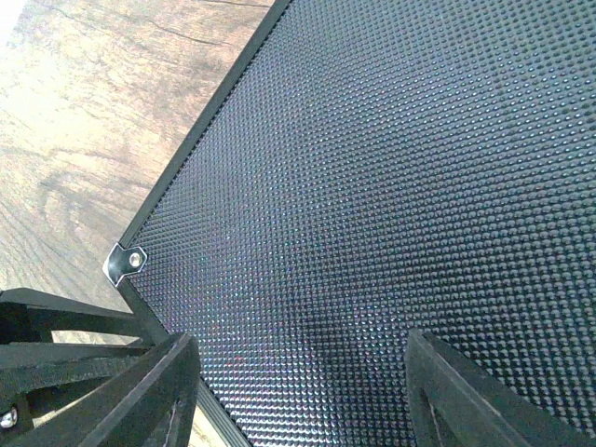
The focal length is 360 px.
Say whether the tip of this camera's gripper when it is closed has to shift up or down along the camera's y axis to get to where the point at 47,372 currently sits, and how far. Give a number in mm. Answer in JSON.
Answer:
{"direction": "down", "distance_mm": 22}

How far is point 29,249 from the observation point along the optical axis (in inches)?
12.08

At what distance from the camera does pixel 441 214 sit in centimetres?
10.1

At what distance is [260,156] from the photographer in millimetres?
137

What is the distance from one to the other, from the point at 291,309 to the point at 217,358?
3.3cm

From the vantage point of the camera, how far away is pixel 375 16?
0.127 metres

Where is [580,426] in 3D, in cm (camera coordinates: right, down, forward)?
(6.2, 4.4, 7.8)

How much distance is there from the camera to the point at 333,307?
4.33 inches

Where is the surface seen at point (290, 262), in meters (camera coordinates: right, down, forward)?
(-0.002, 0.013, 0.121)

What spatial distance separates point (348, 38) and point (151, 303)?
12.6 cm

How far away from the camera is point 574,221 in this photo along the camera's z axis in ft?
0.285

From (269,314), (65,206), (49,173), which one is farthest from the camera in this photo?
(49,173)

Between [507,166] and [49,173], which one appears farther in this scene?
[49,173]

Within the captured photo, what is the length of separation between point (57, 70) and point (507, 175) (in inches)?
16.16

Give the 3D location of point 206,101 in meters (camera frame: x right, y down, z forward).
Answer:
(-0.061, -0.083, 0.247)

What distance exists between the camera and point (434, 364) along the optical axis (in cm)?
7.7

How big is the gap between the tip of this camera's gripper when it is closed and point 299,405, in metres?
0.024

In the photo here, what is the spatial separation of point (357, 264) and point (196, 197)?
7.3 cm

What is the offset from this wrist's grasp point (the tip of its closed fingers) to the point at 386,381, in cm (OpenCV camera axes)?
(2.3, 0.9, 0.4)

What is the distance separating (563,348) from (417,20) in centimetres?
10.4

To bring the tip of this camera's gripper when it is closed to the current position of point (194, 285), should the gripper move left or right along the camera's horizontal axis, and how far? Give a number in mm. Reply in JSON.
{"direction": "left", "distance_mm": 40}

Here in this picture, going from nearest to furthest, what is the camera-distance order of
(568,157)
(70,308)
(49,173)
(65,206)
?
1. (568,157)
2. (70,308)
3. (65,206)
4. (49,173)

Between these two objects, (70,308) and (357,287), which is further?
(70,308)

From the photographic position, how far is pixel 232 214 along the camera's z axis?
0.136 meters

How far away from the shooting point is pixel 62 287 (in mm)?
275

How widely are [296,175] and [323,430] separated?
0.265 feet
